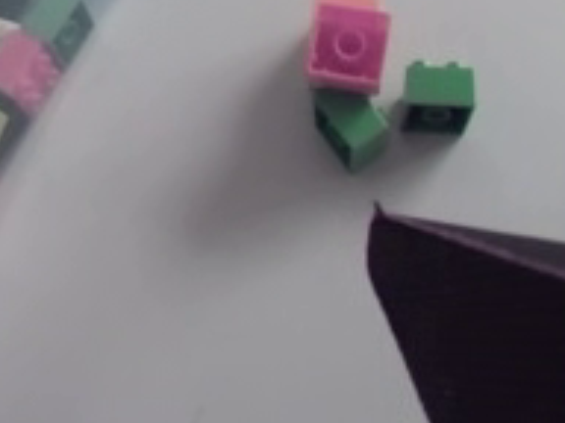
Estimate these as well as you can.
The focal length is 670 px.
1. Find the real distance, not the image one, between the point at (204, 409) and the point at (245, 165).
11.4 centimeters
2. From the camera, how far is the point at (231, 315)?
29.3 centimeters
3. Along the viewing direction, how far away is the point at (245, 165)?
31.3 centimeters
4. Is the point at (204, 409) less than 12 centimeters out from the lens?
nope
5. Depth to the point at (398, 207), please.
30.3 centimeters
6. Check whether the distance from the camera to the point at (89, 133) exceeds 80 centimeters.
nope
